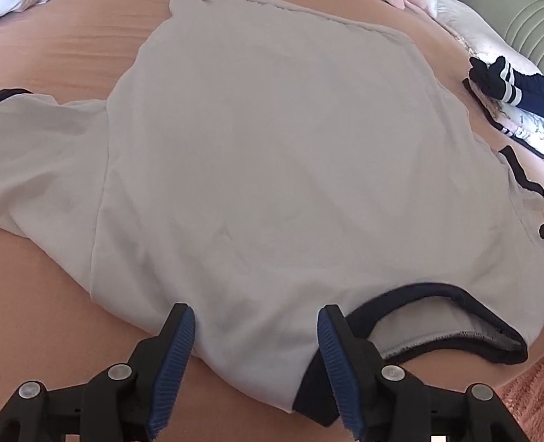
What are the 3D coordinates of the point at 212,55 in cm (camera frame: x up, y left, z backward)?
(14.1, 4.9, -23.9)

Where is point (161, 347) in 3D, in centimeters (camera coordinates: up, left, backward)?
(-3.8, 3.3, -8.5)

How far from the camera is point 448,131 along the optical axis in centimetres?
28.4

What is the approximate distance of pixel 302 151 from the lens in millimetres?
200

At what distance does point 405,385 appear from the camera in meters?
0.070

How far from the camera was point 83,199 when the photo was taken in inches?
5.20

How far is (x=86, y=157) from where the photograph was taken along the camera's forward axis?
144mm

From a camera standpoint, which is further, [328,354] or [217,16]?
[217,16]

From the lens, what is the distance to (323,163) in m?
0.199

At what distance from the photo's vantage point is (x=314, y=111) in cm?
22.9

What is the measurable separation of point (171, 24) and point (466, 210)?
0.316 metres

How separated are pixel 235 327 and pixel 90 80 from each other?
202 millimetres

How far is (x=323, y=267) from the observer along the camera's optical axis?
0.157 metres

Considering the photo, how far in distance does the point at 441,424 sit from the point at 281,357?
2.97 inches

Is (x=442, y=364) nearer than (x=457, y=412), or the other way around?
(x=457, y=412)

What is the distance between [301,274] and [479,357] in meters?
0.141

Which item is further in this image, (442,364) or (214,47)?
(214,47)

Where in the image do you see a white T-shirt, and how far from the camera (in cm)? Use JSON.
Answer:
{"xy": [285, 166], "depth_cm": 18.7}
